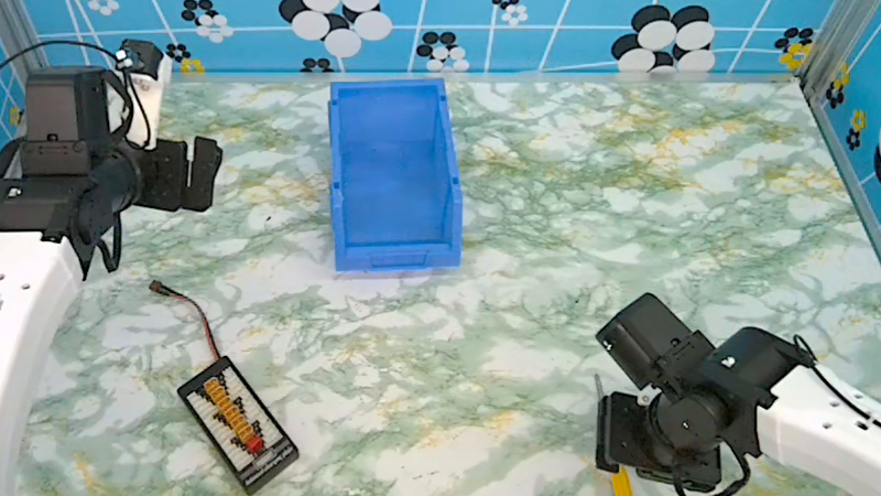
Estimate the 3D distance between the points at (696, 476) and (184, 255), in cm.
63.4
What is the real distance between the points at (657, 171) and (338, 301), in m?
0.477
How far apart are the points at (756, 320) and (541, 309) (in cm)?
25.5
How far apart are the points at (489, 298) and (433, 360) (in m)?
0.110
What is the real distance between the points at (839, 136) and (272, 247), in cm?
85.5
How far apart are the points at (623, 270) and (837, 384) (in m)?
0.463
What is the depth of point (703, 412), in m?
0.591
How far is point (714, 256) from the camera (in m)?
1.028
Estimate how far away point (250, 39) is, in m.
1.226
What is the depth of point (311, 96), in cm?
121.3
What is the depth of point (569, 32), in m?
1.206
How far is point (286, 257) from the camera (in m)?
1.033
